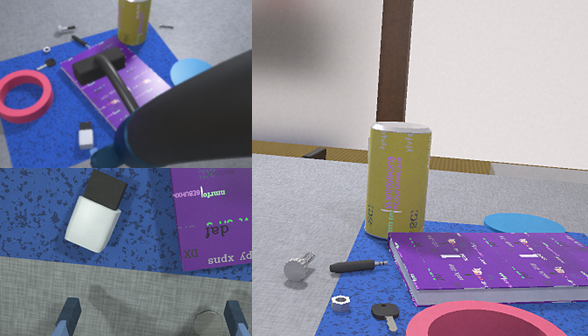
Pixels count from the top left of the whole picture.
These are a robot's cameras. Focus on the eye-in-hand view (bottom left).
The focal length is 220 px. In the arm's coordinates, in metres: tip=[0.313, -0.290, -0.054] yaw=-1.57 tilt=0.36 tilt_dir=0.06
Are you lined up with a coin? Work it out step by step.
Coin: pixel (207, 324)
Where the gripper would land: (153, 294)
Gap right in the picture ≈ 0.038 m
Gap up in the picture ≈ -0.020 m
Picture right, in the arm's axes = (cos(yaw), sin(yaw)) = (cos(-1.57), sin(-1.57)) = (0.001, -1.000)
Picture up, in the arm's axes = (-sin(yaw), cos(yaw)) = (1.000, 0.001)
Move = gap right * picture right + gap up * picture up = 0.038 * (0.001, -1.000) + (-0.020) * (1.000, 0.001) = (-0.020, -0.038) m
New position = tip + move = (0.313, -0.290) + (-0.020, -0.038) = (0.293, -0.328) m
Distance to move = sqrt((-0.020)^2 + (-0.038)^2) = 0.043 m
Lined up (within 0.02 m)? 0.043 >= 0.02, so no
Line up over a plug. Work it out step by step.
Plug: pixel (96, 212)
Where the gripper would land: (153, 294)
Gap right in the picture ≈ -0.032 m
Gap up in the picture ≈ 0.057 m
Picture right, in the arm's axes = (cos(yaw), sin(yaw)) = (cos(-1.57), sin(-1.57)) = (0.001, -1.000)
Picture up, in the arm's axes = (-sin(yaw), cos(yaw)) = (1.000, 0.001)
Move = gap right * picture right + gap up * picture up = -0.032 * (0.001, -1.000) + 0.057 * (1.000, 0.001) = (0.057, 0.032) m
New position = tip + move = (0.313, -0.290) + (0.057, 0.032) = (0.370, -0.258) m
Distance to move = sqrt(0.057^2 + 0.032^2) = 0.065 m
Lined up before the move (within 0.02 m)? 0.065 >= 0.02, so no
